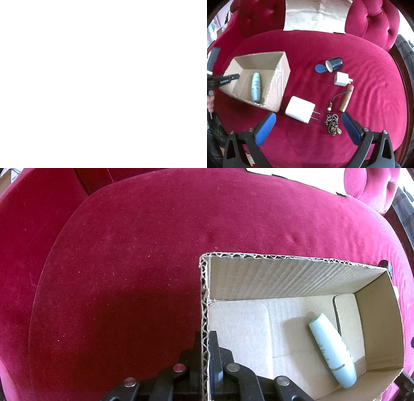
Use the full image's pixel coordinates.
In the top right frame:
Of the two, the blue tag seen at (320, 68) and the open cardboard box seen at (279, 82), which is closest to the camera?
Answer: The nearer one is the open cardboard box.
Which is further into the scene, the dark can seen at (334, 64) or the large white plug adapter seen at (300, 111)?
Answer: The farther one is the dark can.
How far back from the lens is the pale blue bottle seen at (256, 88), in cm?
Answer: Somewhere near 16.4 cm.
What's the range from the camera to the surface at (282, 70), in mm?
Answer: The camera is 154 mm from the surface at (282, 70).
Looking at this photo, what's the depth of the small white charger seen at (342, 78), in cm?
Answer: I'd estimate 17.5 cm.
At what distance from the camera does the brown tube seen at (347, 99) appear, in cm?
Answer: Estimated at 16.9 cm.
